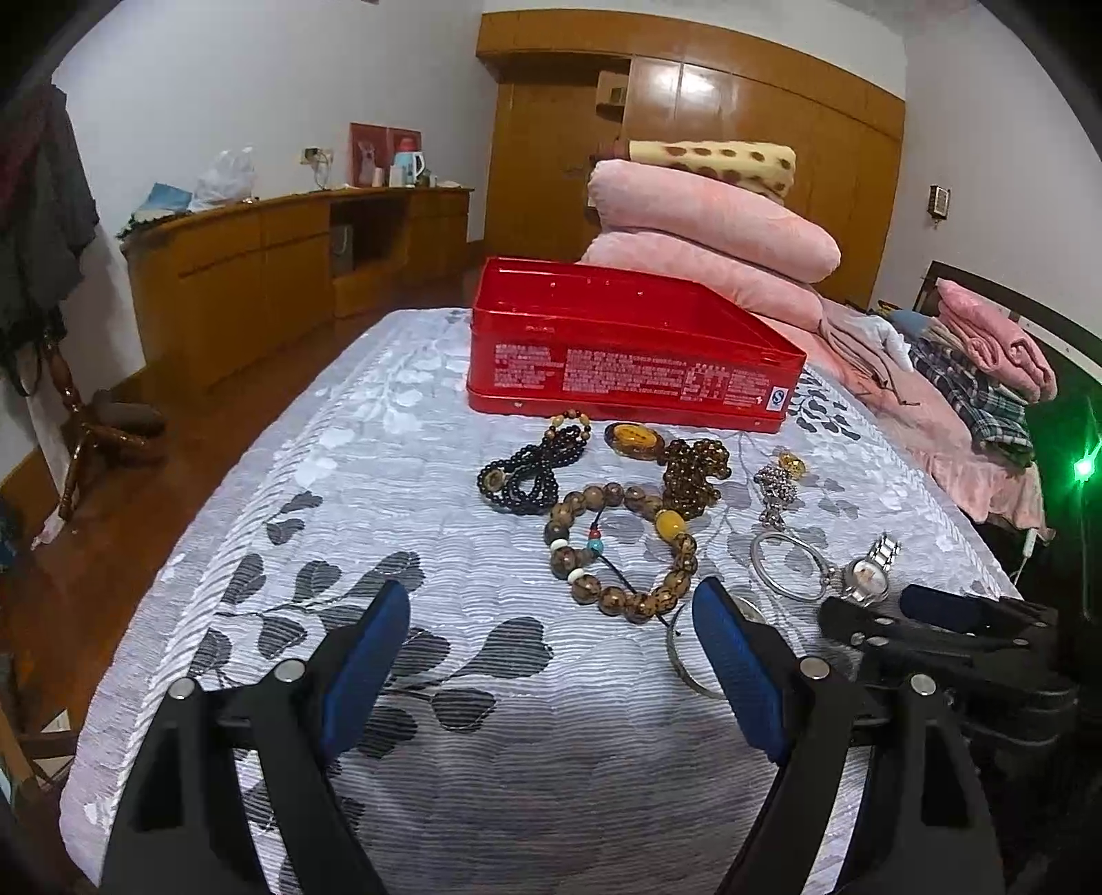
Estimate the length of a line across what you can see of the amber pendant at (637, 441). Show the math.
Real size: about 3.9 cm
Edge pixels: (604, 437), (665, 445)
Apparent size = sqrt((665 - 604)^2 + (445 - 437)^2) = 62 px
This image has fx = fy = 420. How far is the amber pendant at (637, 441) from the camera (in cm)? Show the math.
Distance = focal length * real size / apparent size = 420 * 3.9 / 62 = 26.4 cm
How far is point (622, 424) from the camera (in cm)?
27.1
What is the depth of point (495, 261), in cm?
40.7
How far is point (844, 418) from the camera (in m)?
0.36
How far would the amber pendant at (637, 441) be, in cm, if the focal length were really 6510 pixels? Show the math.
Distance = focal length * real size / apparent size = 6510 * 3.9 / 62 = 409.5 cm
